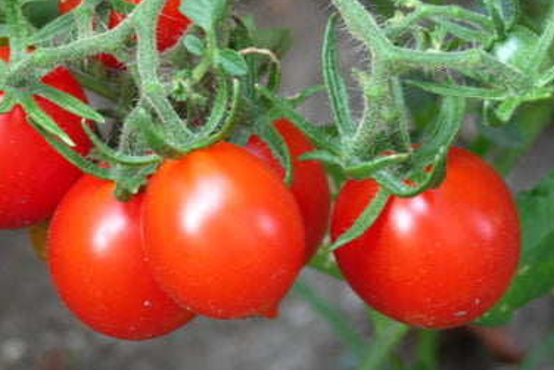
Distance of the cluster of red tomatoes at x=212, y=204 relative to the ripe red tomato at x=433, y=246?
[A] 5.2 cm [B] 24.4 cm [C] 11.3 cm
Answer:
A
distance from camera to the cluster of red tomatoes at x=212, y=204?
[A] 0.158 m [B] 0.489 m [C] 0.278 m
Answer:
C
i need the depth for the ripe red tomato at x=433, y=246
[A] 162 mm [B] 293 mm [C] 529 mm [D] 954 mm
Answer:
B
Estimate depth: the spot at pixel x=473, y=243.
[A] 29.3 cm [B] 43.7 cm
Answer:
A
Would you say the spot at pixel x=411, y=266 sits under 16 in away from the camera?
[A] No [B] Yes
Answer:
B
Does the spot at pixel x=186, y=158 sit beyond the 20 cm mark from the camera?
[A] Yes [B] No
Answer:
A
